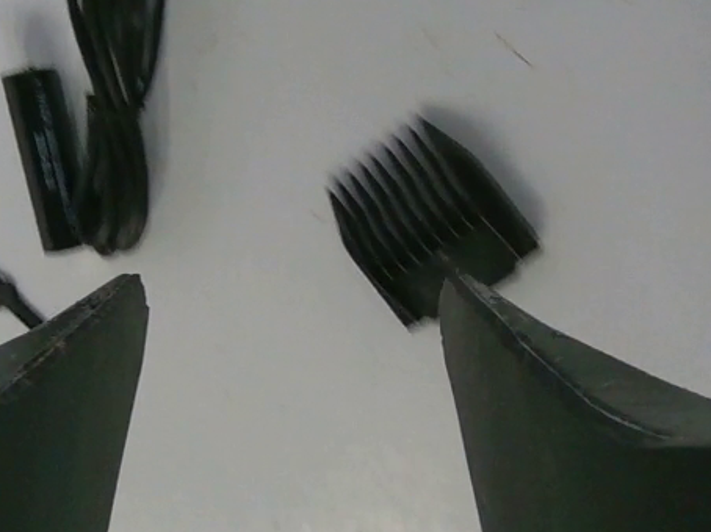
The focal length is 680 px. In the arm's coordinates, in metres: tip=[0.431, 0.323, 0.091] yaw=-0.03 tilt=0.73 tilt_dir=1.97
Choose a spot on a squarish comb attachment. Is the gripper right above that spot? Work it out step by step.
Squarish comb attachment: pixel (433, 216)
Spot straight below the gripper: (369, 218)
Offset right in the image ≈ 0.020 m
Offset up in the image ≈ 0.002 m
Image right, in the arm's axes = (cos(yaw), sin(yaw)) = (cos(-0.03), sin(-0.03)) = (1.000, -0.030)
Image up, in the arm's axes = (-sin(yaw), cos(yaw)) = (0.030, 1.000)
Move = offset right × image right + offset up × image up = 0.020 × (1.000, -0.030) + 0.002 × (0.030, 1.000) = (0.020, 0.001) m
New position = tip + move = (0.431, 0.323) + (0.020, 0.001) = (0.451, 0.324) m
Distance to move = √(0.020² + 0.001²) = 0.02002 m
Lined up (within 0.02 m)? 0.02002 ≥ 0.02, so no
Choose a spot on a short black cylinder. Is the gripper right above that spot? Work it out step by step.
Short black cylinder: pixel (41, 155)
Spot straight below the gripper: (369, 218)
Offset right in the image ≈ -0.113 m
Offset up in the image ≈ 0.016 m
Image right, in the arm's axes = (cos(yaw), sin(yaw)) = (cos(-0.03), sin(-0.03)) = (1.000, -0.030)
Image up, in the arm's axes = (-sin(yaw), cos(yaw)) = (0.030, 1.000)
Move = offset right × image right + offset up × image up = -0.113 × (1.000, -0.030) + 0.016 × (0.030, 1.000) = (-0.113, 0.019) m
New position = tip + move = (0.431, 0.323) + (-0.113, 0.019) = (0.318, 0.342) m
Distance to move = √((-0.113)² + 0.019²) = 0.115 m
Lined up (within 0.02 m)? 0.115 ≥ 0.02, so no
